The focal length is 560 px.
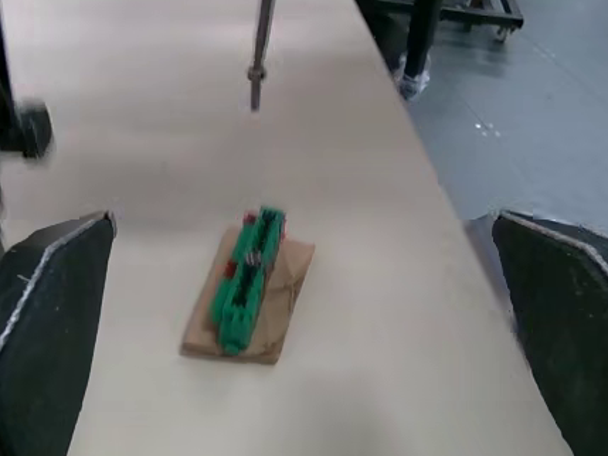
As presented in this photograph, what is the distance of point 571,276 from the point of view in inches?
3.16

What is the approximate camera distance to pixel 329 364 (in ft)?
0.54

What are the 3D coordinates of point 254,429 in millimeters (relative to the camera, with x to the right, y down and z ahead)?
(-13, 52, 147)

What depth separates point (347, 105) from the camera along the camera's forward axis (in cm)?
27.0

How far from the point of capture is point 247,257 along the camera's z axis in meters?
0.17

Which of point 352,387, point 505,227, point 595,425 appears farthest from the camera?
point 352,387

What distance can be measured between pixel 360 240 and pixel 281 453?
8.3cm

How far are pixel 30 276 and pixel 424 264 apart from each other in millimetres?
150

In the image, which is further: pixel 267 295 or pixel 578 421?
pixel 267 295

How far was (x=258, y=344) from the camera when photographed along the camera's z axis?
6.43 inches

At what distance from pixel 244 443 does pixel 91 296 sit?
75 millimetres

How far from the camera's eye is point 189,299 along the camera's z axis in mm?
176

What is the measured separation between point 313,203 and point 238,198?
2.9 centimetres

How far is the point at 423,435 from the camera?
15.1cm

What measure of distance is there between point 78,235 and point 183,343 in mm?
89

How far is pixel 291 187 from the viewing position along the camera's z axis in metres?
0.22

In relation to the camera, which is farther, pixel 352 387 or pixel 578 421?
pixel 352 387

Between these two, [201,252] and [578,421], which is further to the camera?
[201,252]

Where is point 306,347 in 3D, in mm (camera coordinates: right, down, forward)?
(0, 35, 167)

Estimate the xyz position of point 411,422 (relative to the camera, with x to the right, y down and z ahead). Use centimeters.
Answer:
(2.8, 5.1, 15.3)

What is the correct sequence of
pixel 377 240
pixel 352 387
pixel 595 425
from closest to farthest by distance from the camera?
1. pixel 595 425
2. pixel 352 387
3. pixel 377 240

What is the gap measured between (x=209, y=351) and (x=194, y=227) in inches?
2.10

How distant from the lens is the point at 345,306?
7.07 inches
